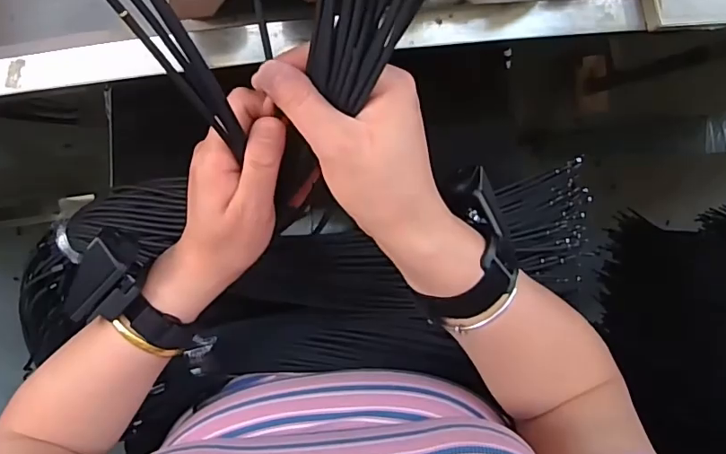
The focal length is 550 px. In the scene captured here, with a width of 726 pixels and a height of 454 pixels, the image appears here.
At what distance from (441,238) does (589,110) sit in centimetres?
92.4

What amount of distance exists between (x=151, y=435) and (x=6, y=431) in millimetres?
159

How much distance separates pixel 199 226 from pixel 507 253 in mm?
181

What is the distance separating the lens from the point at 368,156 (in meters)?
0.27

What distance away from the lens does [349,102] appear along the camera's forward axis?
26.9 cm

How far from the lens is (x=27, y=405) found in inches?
13.23

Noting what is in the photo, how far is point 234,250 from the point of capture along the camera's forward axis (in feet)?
1.04

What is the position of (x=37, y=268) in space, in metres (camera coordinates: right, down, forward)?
(-0.341, 0.058, 0.516)

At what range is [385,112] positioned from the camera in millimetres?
269

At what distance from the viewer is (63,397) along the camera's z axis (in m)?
0.33

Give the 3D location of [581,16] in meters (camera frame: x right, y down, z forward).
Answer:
(0.158, -0.135, 0.343)

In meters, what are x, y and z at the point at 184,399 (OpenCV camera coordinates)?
(-0.149, 0.158, 0.456)

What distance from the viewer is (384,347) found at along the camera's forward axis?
0.44 m

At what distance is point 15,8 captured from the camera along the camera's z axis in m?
0.36

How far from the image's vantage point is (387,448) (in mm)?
269
